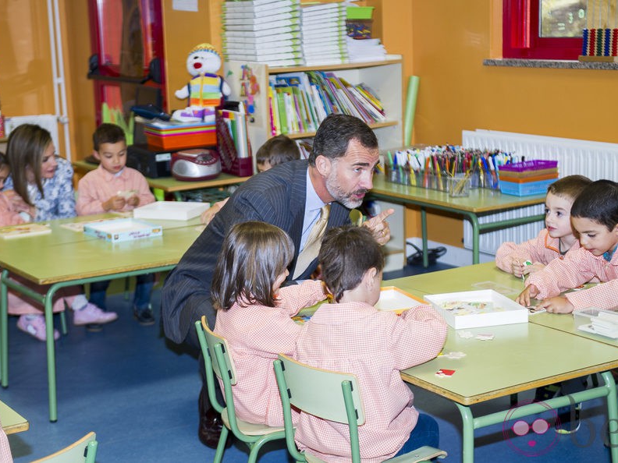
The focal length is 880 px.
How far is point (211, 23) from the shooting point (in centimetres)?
569

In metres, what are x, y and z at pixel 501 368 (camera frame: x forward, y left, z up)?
(2.36, -0.52, -0.37)

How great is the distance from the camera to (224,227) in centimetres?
323

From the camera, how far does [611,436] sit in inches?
100

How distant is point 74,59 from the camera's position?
23.7 feet

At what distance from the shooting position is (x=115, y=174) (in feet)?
17.0

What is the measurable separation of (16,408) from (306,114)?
2639mm

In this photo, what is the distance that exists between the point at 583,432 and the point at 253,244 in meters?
1.68

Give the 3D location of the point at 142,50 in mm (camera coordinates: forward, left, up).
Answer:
(6438, 1211, 1319)

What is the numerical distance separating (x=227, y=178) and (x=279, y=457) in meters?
2.40

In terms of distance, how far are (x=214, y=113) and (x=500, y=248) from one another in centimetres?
265

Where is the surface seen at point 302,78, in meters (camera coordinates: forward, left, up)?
(5.73, 0.04, 1.00)

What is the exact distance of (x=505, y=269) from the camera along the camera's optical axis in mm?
3395

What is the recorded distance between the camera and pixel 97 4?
694 cm

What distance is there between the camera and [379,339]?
2.37 meters

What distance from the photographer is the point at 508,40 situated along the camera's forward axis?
558cm

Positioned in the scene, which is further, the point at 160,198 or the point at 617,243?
the point at 160,198

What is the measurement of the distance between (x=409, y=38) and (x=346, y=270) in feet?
13.3

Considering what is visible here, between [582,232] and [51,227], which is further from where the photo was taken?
[51,227]

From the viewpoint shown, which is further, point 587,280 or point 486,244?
point 486,244

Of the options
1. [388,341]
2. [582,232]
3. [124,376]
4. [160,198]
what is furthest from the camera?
[160,198]

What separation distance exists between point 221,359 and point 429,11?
402 cm

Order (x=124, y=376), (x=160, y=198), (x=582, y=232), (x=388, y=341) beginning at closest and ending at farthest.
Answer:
(x=388, y=341), (x=582, y=232), (x=124, y=376), (x=160, y=198)
